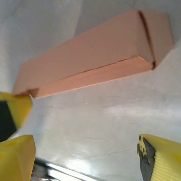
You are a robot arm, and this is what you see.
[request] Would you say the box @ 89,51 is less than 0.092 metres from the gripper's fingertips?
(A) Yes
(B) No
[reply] A
